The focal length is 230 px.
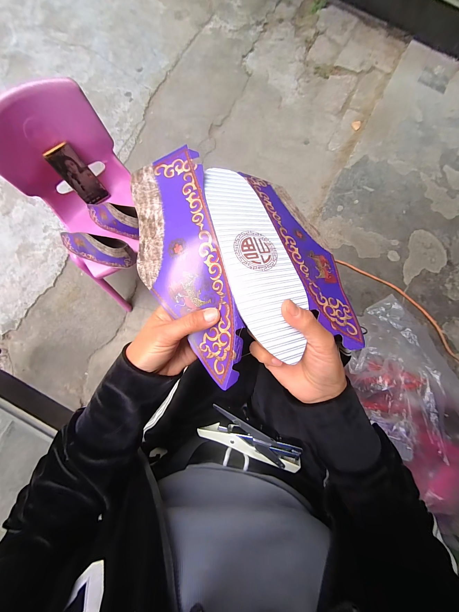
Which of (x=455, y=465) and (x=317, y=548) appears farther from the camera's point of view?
(x=455, y=465)

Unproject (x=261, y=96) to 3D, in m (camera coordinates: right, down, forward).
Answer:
(0.129, -0.836, 0.913)

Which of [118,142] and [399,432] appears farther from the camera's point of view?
[118,142]

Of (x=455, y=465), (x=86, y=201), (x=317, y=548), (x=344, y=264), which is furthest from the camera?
(x=344, y=264)

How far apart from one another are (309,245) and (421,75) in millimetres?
1146

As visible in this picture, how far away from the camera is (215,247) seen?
0.235 metres

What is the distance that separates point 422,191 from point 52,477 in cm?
123.5

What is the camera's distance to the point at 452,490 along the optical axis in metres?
0.510

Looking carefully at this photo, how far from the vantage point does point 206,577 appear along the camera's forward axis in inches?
7.19

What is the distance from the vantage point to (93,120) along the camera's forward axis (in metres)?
0.536

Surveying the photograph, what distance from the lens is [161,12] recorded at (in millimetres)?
913

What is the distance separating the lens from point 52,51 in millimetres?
900

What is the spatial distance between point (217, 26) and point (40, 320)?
135.5 centimetres

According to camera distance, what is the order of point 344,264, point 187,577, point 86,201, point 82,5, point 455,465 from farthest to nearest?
point 82,5, point 344,264, point 86,201, point 455,465, point 187,577

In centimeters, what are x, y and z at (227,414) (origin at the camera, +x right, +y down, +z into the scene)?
(-0.3, 17.5, 37.0)

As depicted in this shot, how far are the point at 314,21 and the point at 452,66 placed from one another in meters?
0.542

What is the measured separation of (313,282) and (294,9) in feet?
4.256

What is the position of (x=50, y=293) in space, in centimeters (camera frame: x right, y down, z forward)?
(-69.6, -5.1, 89.1)

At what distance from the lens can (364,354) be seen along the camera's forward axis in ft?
2.074

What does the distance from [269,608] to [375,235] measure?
951 mm

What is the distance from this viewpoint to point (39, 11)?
2.915ft

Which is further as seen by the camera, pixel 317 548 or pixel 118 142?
pixel 118 142

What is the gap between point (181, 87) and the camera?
36.28 inches
